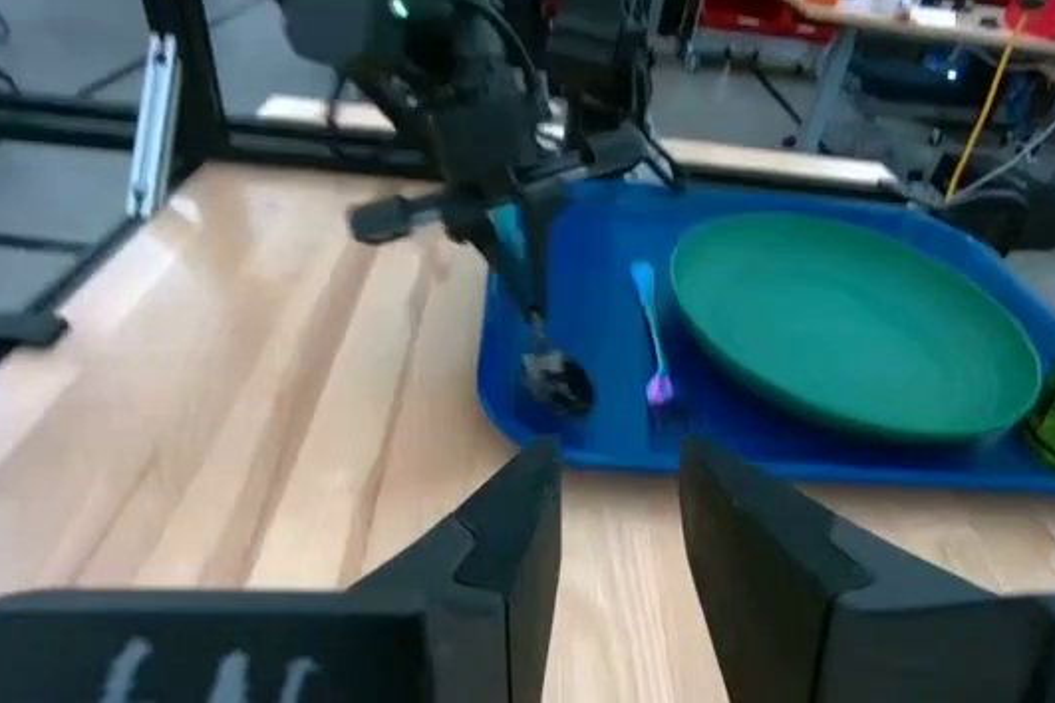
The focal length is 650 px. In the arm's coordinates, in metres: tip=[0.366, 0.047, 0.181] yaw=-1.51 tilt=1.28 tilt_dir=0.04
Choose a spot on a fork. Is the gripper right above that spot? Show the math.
Fork: pixel (660, 360)
Where the gripper would land: below the image
Offset right in the image ≈ 0.071 m
Offset up in the image ≈ 0.257 m
Image right, in the arm's axes = (cos(yaw), sin(yaw)) = (cos(-1.51), sin(-1.51)) = (0.061, -0.998)
Image up, in the arm's axes = (-sin(yaw), cos(yaw)) = (0.998, 0.061)
Move = offset right * image right + offset up * image up = 0.071 * (0.061, -0.998) + 0.257 * (0.998, 0.061) = (0.261, -0.055) m
Goal = tip + move = (0.366, 0.047) + (0.261, -0.055) = (0.627, -0.008) m
Length of the move = sqrt(0.261^2 + (-0.055)^2) = 0.267 m
Lined up (within 0.02 m)? 0.267 >= 0.02, so no
